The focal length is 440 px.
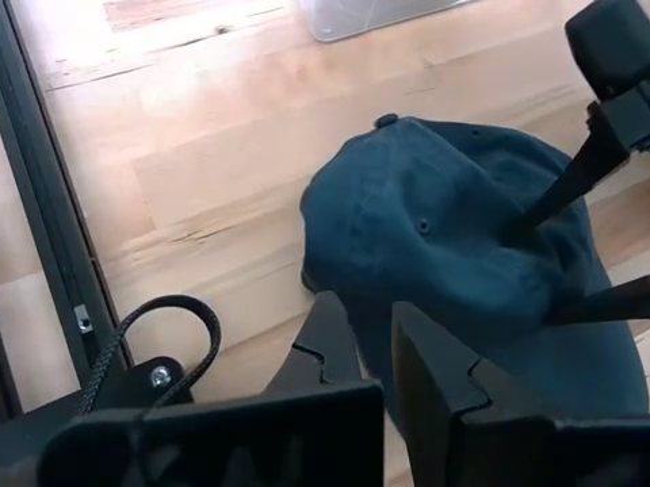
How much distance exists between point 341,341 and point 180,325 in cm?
20.2

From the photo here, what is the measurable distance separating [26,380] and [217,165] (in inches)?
6.10

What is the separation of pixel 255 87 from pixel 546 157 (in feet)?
0.644

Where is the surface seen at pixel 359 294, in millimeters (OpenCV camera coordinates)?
(18, 26, 220)

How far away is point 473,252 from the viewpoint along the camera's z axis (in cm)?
22.6

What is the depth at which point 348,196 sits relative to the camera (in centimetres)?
21.5

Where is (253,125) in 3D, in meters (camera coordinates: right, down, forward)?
(-0.046, -0.078, 0.295)

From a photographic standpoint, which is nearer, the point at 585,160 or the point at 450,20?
the point at 585,160

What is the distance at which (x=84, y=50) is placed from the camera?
0.293 metres

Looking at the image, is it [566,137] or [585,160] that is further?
[566,137]

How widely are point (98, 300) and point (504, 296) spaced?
21.6cm

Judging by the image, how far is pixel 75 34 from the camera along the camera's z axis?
0.295 meters

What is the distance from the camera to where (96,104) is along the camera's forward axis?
285mm

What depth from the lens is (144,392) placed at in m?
0.224

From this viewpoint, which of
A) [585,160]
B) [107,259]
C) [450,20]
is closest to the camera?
[585,160]

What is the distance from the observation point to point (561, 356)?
0.253m

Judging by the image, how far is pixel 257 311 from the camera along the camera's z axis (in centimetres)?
26.5

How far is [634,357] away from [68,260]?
0.344 m

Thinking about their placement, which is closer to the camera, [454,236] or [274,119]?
[454,236]

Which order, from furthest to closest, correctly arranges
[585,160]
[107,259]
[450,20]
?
[450,20] → [107,259] → [585,160]

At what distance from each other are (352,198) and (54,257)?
165 millimetres

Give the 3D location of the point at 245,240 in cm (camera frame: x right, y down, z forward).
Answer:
(-4.8, -0.2, 27.5)

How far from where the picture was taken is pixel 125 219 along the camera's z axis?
27.0cm
